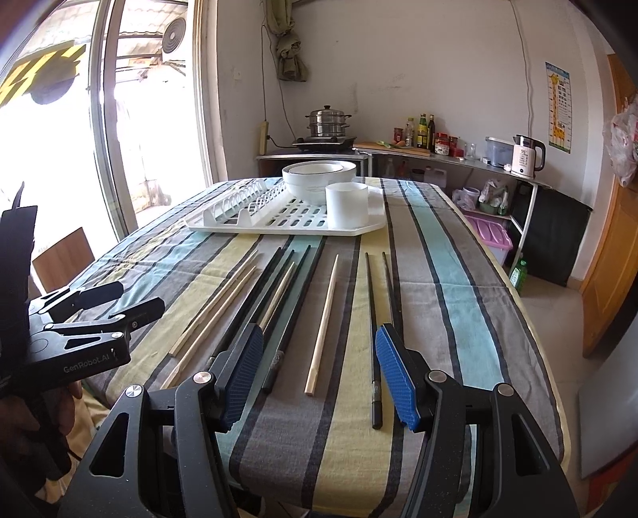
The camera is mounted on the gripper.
Operator: Tell me the distance between the camera and point [479, 330]. Report lengths in inches. Return JSON.
Robot: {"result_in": 7.8}
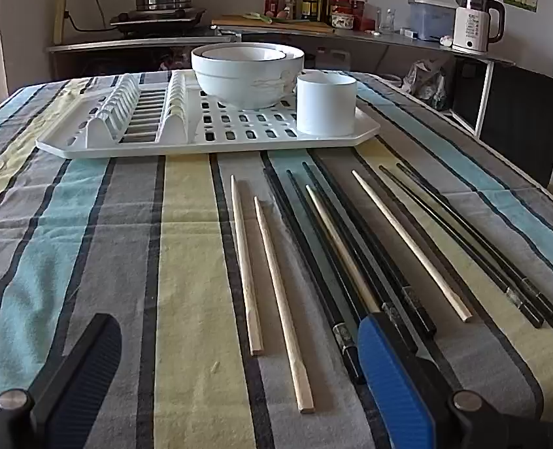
Operator: Tell me the distance between the camera and point [465, 134]. Report lengths in inches. Return JSON.
Robot: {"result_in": 20.4}
